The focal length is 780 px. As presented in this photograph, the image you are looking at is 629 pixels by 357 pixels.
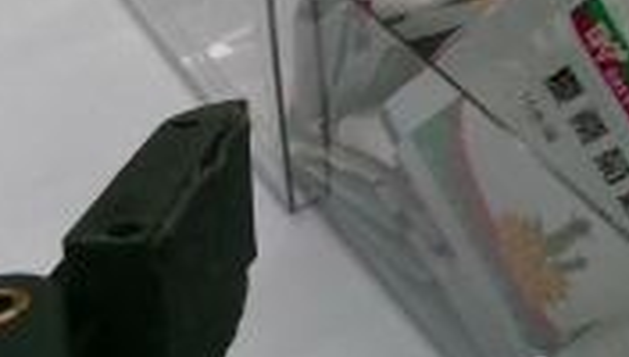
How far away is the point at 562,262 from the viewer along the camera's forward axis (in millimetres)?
164

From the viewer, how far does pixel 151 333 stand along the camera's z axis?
2.88 inches

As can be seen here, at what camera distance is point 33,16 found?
369 millimetres

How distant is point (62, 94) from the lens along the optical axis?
0.326 meters

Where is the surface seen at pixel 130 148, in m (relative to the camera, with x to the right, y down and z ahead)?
(-0.069, -0.012, 0.301)

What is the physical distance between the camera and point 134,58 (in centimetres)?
34.2

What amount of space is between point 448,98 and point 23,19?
0.265 meters

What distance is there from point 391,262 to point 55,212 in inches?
4.76

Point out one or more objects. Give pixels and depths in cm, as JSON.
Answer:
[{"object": "sachets", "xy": [598, 130], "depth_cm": 14.5}]

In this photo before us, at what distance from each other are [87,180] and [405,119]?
0.147 m

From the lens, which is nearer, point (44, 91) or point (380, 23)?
point (380, 23)

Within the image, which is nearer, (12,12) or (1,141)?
(1,141)

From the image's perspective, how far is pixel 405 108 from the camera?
0.187 metres

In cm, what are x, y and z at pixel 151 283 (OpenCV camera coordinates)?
(-1.4, 0.9, 7.2)

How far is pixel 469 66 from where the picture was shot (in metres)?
0.166

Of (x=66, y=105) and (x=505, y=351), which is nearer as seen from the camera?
(x=505, y=351)

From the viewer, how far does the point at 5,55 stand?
1.141 feet

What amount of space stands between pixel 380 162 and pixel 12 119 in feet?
0.556
